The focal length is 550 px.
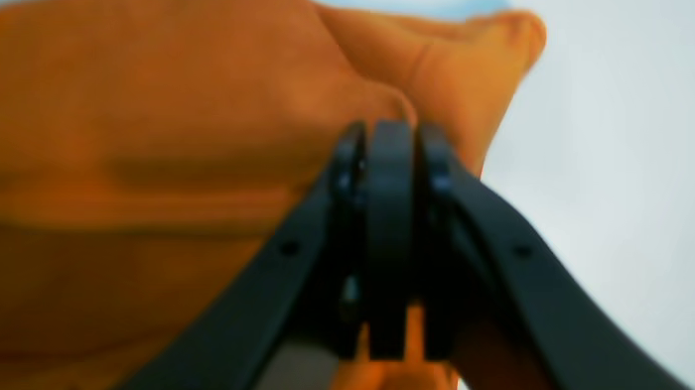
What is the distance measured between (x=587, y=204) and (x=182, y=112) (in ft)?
0.43

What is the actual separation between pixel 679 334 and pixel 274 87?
6.55 inches

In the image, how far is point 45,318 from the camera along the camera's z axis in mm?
162

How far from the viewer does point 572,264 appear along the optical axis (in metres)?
0.18

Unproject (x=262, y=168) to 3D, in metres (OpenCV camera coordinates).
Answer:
(-0.022, -0.007, 0.149)

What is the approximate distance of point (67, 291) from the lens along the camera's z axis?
160 mm

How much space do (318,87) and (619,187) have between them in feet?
0.36

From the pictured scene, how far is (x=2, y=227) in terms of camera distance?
15.8 centimetres

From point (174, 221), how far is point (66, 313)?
0.04 meters

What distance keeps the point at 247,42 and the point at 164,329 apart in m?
0.08

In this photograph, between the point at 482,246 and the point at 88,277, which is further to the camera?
the point at 88,277

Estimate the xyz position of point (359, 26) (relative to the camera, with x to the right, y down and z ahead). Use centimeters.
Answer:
(0.4, -4.5, 14.8)

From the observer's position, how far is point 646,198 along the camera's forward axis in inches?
7.05

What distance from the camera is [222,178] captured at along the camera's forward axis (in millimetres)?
151

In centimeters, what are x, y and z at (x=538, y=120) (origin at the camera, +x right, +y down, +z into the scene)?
(6.4, -2.5, 17.6)

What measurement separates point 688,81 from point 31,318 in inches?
8.52

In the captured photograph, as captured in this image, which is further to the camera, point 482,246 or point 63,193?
point 63,193

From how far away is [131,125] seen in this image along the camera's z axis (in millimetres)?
151

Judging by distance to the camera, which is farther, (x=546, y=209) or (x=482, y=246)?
(x=546, y=209)

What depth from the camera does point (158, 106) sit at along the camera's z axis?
15.1 centimetres

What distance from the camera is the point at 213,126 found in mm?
149
